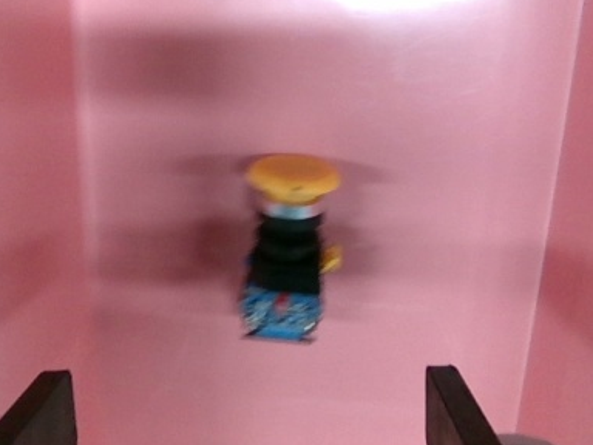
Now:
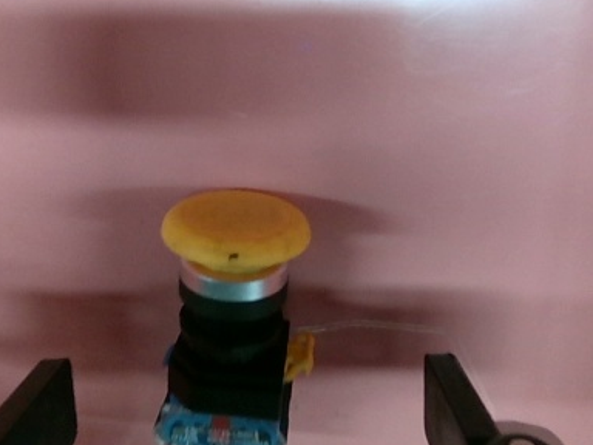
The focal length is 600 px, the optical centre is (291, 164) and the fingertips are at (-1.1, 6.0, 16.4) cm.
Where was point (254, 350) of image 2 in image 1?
[305, 251]
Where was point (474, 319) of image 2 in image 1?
[441, 241]
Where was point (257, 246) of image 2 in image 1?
[310, 183]
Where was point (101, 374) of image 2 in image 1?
[196, 278]
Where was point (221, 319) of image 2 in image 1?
[285, 230]
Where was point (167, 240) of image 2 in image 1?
[252, 181]
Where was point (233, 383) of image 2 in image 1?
[291, 272]
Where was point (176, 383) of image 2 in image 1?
[255, 273]
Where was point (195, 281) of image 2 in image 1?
[267, 210]
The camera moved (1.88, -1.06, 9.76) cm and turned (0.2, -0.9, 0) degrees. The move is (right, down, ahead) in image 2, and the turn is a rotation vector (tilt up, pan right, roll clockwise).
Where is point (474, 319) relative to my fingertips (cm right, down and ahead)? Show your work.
Match in image 1: (441, 241)
Lens distortion: small
Without the rotation = (441, 241) rotated by (-0.2, 0.9, 0) degrees = (451, 243)
Shift in y = 243 - 319 = -76 px
Pixels from centre = 243 - 164 = 79 px
Depth = (focal length × move down - pixels from centre × move ahead) / shift = (600 × (-1.06) - 79 × 9.76) / (-76) = (-636 - 771.04) / (-76) = -1407.04 / (-76) = 18.5 cm
Right of the camera = (x - centre x) × depth / focal length = (474 - 291) × 18.5 / 600 = 5.6 cm
Down from the camera = (y - centre y) × depth / focal length = (319 - 164) × 18.5 / 600 = 4.8 cm
From the fingertips = (right, down, depth) - fingertips = (5.6, 4.8, 18.5) - (-1.1, 6.0, 16.4) = (6.7, -1.2, 2.1) cm
Between the fingers? no
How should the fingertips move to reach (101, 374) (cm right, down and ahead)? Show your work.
Match in image 1: (196, 278)
Lens distortion: small
Without the rotation = (196, 278) rotated by (-0.2, 0.9, 0) degrees = (206, 280)
Shift in x = 206 - 101 = 105 px
Pixels from centre = 206 - 291 = -85 px
Depth = (focal length × move right - pixels from centre × move ahead) / shift = (600 × 1.88 - (-85) × 9.76) / 105 = (1128 - (-829.6)) / 105 = 1957.6 / 105 = 18.6 cm
Right of the camera = (x - centre x) × depth / focal length = (101 - 291) × 18.6 / 600 = -5.9 cm
Down from the camera = (y - centre y) × depth / focal length = (374 - 164) × 18.6 / 600 = 6.5 cm
From the fingertips = (right, down, depth) - fingertips = (-5.9, 6.5, 18.6) - (-1.1, 6.0, 16.4) = (-4.8, 0.5, 2.2) cm
Between the fingers? no
